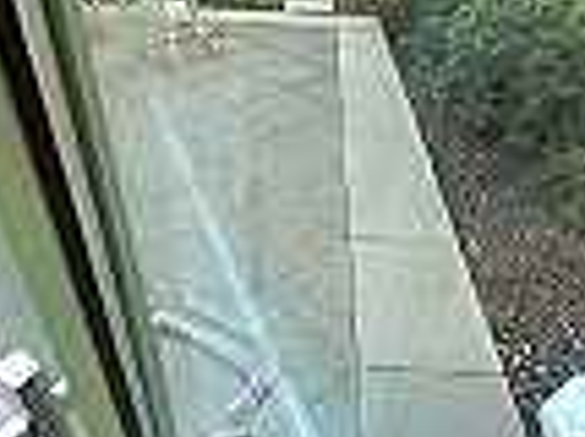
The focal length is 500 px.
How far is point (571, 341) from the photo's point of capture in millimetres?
1444

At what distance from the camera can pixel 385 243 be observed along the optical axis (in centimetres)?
168.9

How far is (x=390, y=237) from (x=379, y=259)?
134mm

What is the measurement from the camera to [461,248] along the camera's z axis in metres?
1.725

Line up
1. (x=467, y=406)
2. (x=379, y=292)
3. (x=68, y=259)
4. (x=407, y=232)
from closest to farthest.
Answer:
(x=68, y=259) → (x=467, y=406) → (x=379, y=292) → (x=407, y=232)

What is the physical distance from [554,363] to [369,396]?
627 mm

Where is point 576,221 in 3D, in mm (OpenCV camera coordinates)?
(1089, 10, 1796)

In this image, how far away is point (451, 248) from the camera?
5.550 ft

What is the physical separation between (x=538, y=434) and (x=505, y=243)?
0.679 m

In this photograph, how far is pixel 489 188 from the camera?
198.0 centimetres

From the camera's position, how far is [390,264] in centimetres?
160.2

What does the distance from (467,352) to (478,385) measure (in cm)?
10.4

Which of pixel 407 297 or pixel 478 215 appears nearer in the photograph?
pixel 407 297

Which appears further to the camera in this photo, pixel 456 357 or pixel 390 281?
pixel 390 281

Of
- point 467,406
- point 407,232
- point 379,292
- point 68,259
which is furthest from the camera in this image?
point 407,232

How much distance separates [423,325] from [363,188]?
25.44 inches

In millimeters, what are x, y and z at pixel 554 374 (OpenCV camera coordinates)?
(792, 473, 1417)

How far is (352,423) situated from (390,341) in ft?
0.976

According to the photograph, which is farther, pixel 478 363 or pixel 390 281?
pixel 390 281

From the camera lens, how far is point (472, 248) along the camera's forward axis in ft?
5.708

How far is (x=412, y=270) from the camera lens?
159.9 cm

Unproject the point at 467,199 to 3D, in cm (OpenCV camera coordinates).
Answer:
(70.7, -7.8, 194.3)

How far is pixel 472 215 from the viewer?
6.137 feet
